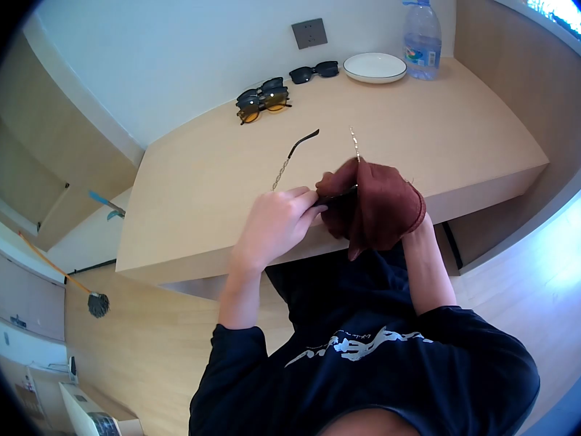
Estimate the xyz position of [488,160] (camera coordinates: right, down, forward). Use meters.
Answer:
(0.392, -0.117, 0.302)

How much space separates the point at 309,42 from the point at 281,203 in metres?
0.490

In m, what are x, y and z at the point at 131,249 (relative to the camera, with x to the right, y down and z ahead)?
(-0.402, 0.078, 0.454)

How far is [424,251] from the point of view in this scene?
281 mm

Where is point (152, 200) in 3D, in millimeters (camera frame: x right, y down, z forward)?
(-367, -44, 508)

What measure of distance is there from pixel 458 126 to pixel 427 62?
195 mm

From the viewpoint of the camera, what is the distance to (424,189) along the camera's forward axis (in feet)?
1.096

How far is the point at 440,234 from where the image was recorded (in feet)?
3.215

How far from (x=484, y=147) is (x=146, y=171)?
0.895m

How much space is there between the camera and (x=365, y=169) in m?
0.248

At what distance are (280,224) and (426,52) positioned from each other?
0.535 meters

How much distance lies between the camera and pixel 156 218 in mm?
472

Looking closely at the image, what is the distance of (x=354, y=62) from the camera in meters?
0.478

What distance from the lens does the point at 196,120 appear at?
2.006 ft

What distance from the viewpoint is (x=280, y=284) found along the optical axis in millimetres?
608

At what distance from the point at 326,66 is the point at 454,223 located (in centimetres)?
85.7

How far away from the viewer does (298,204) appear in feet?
0.882
